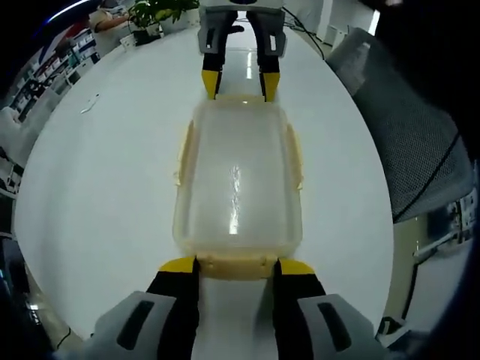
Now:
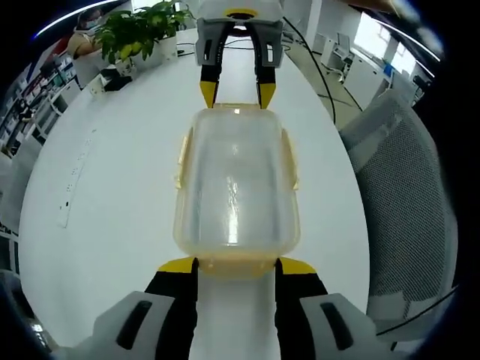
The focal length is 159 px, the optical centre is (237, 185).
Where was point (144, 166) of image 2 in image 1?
[177, 60]
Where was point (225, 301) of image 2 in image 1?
[226, 106]
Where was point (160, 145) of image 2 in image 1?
[190, 52]
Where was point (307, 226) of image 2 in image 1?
[296, 81]
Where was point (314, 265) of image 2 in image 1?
[306, 100]
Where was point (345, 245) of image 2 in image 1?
[333, 101]
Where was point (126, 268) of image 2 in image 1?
[143, 102]
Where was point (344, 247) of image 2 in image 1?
[333, 102]
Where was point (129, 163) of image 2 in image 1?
[164, 61]
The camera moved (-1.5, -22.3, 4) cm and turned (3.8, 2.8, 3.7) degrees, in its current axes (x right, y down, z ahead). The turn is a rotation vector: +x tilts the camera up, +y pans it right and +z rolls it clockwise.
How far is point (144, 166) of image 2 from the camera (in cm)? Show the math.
In image 1: (177, 60)
Lens distortion: too large to triangulate
Depth by eye ≈ 22.6 cm
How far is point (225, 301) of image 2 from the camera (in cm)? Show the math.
In image 1: (226, 106)
Lens distortion: too large to triangulate
Depth by eye ≈ 15.0 cm
